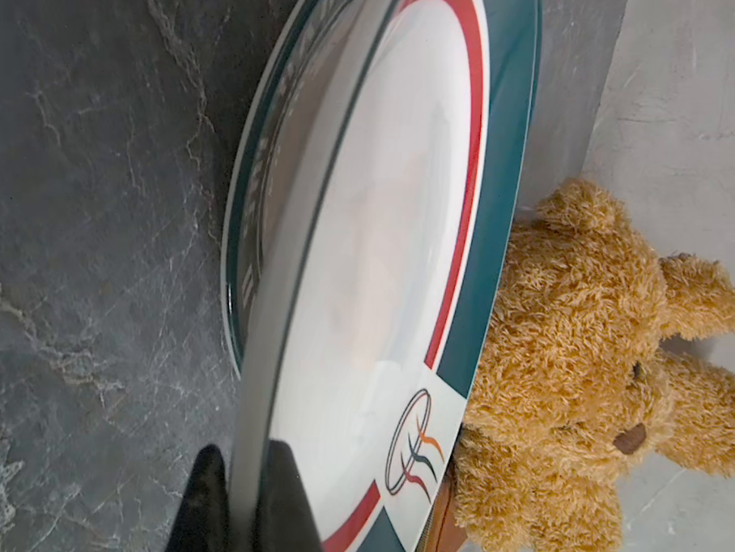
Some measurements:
What's the distance from my viewpoint to the spot at pixel <486, 320>?
[A] 153 mm
[B] 578 mm
[C] 371 mm
[D] 238 mm
D
From the spot at pixel <486, 320>, how far is the spot at pixel <629, 287>?
[A] 159 mm
[B] 31 mm
[C] 92 mm
[D] 53 mm
C
whats closer to the camera the spot at pixel <197, 366> or the spot at pixel <155, 1>
[A] the spot at pixel <197, 366>
[B] the spot at pixel <155, 1>
B
So how far away from us is the spot at pixel <704, 193> in this picture?
[A] 1332 mm
[B] 501 mm
[C] 817 mm
[D] 307 mm
B
what depth is the spot at pixel <629, 287> at
[A] 153 mm
[B] 293 mm
B
How far is the spot at pixel <704, 193> from the spot at pixel <167, 24>?
[A] 750 mm
[B] 489 mm
B
What's the straight distance from the spot at pixel <469, 452> over to the spot at pixel <197, 366>?
[A] 27 mm
[B] 120 mm
[C] 251 mm
[D] 57 mm
C
